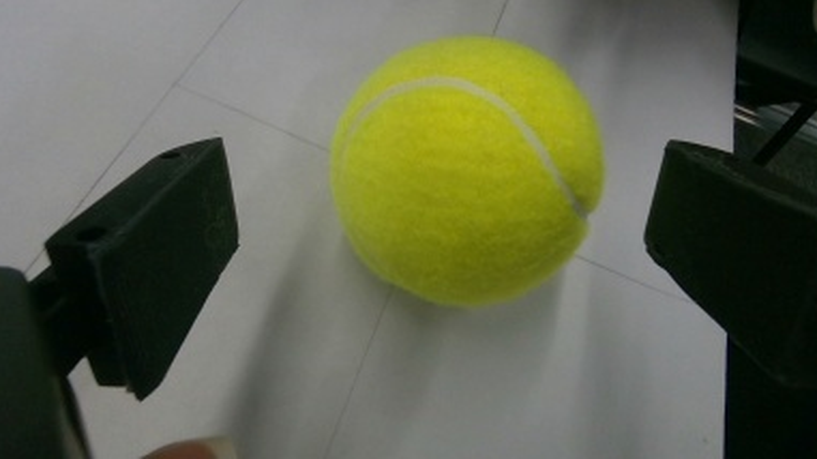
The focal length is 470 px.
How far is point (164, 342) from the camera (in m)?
0.070
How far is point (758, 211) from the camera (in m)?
0.070
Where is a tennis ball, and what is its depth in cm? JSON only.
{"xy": [466, 159], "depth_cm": 9.1}
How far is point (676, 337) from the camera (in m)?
0.151
